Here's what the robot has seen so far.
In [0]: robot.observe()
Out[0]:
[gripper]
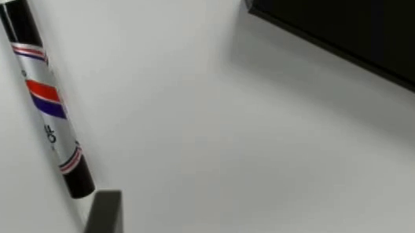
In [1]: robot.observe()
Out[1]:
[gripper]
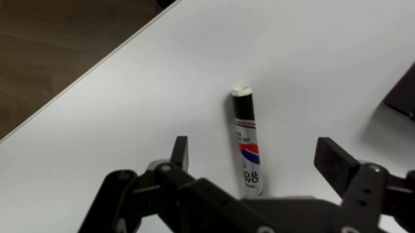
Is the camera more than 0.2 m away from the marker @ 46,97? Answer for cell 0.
Yes
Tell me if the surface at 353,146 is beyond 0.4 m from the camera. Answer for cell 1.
No
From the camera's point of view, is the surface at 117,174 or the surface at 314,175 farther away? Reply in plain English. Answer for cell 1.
Farther: the surface at 314,175
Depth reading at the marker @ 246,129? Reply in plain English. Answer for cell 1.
Estimated at 0.19 m.
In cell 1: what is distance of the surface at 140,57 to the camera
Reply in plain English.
Close to 0.19 m.
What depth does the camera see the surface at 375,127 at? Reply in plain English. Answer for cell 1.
It's roughly 0.20 m from the lens.
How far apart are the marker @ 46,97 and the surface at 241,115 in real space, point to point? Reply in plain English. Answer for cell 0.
They're about 0.11 m apart.
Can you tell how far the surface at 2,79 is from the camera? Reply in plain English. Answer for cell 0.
Maybe 0.31 m.
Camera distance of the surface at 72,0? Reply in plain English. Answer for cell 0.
Approximately 0.30 m.
